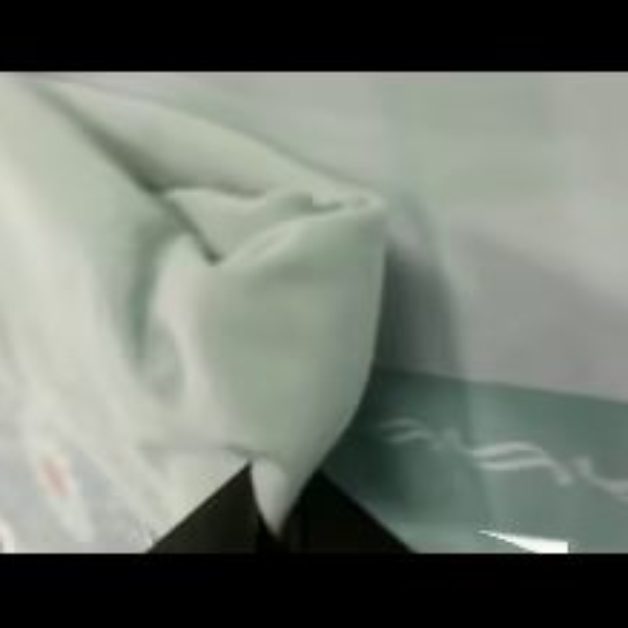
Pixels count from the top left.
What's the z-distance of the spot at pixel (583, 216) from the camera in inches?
~4.8 inches
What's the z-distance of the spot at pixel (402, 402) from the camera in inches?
~6.8 inches
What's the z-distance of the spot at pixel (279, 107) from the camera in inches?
~6.5 inches
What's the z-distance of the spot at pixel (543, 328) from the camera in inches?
~5.4 inches
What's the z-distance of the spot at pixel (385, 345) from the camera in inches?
~6.7 inches
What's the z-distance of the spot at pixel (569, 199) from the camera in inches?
~4.8 inches
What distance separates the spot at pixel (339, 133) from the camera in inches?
~6.1 inches
